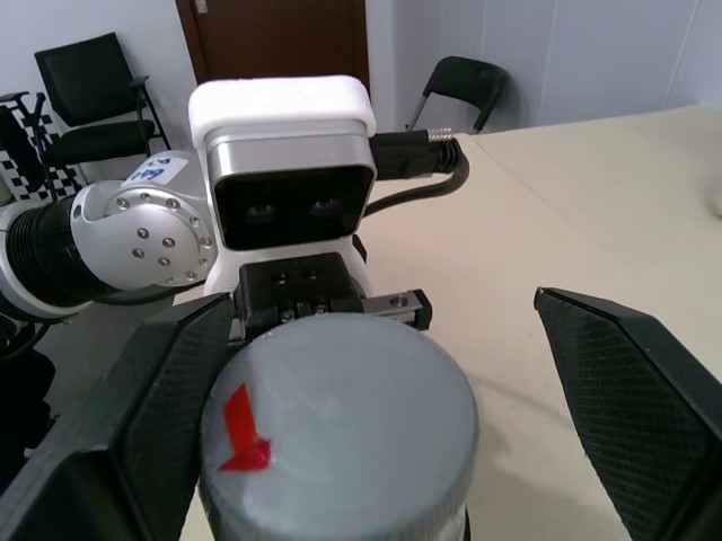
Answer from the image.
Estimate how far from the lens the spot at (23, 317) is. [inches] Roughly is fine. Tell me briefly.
Seen from the camera, the spot at (23, 317) lies at a depth of 9 inches.
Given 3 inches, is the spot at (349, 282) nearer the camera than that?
No
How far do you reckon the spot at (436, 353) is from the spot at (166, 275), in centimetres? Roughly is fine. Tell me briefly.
Between the spot at (436, 353) and the spot at (166, 275), the distance is 18 centimetres.
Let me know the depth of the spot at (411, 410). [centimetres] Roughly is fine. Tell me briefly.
The spot at (411, 410) has a depth from the camera of 7 centimetres.
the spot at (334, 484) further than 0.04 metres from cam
Yes
